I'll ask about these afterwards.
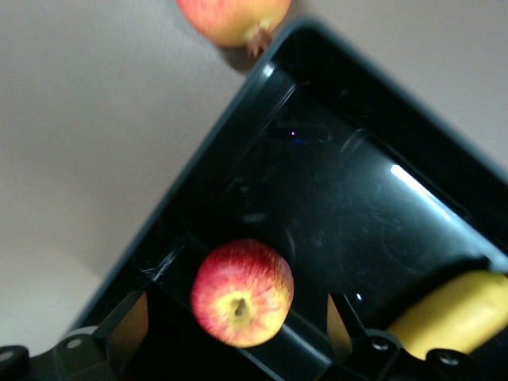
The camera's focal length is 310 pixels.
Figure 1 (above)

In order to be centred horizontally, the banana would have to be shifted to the left.
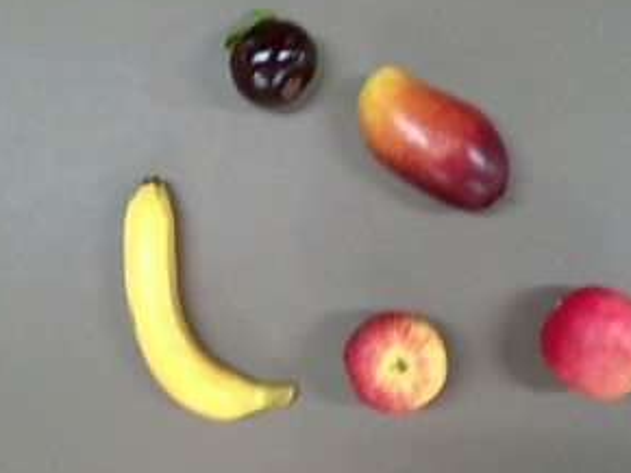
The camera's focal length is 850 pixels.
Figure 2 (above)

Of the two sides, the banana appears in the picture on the left.
